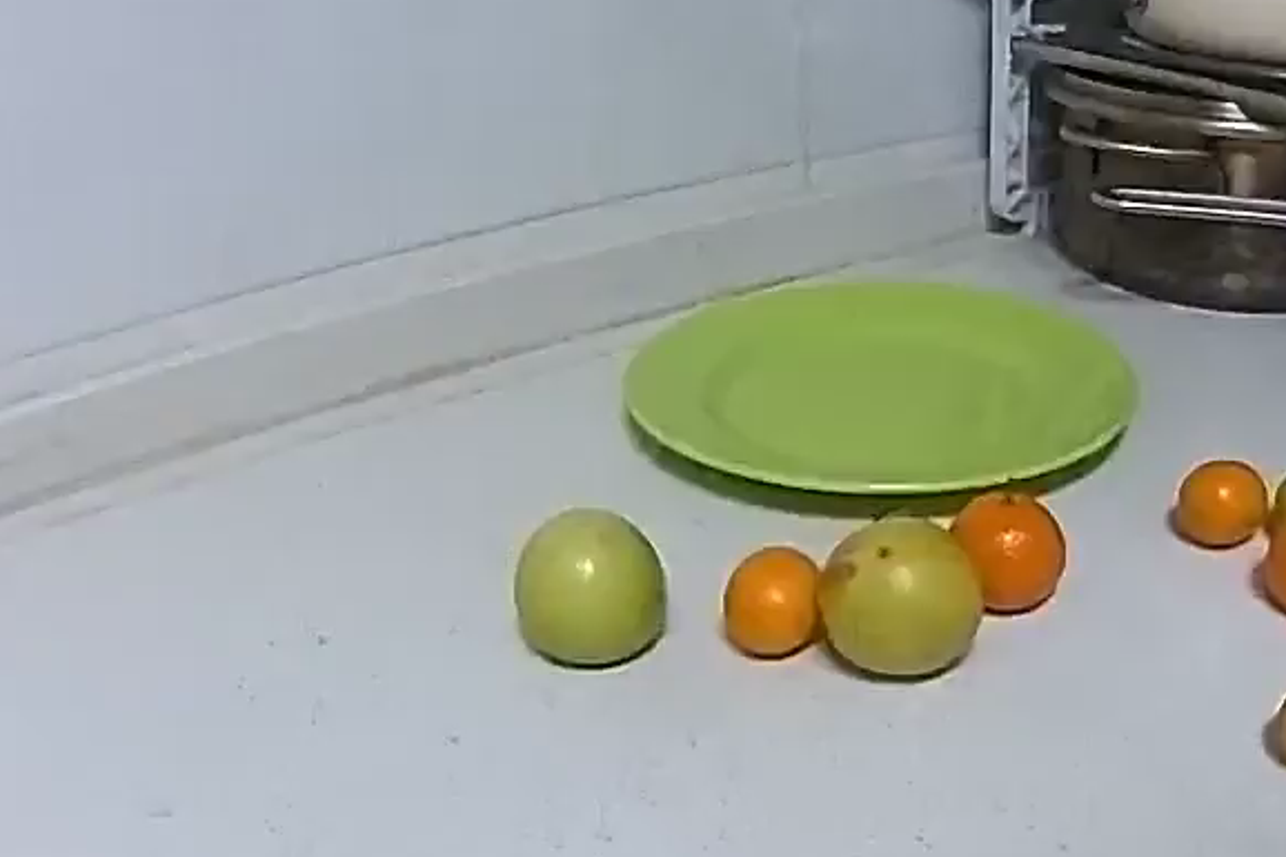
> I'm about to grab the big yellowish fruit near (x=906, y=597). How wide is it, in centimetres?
Roughly 5.0 cm.
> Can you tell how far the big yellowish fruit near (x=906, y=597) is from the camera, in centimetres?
It's about 40.9 cm away.
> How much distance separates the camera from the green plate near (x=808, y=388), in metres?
It's roughly 0.619 m from the lens.
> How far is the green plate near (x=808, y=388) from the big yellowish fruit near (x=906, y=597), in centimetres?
I get 22.8 cm.
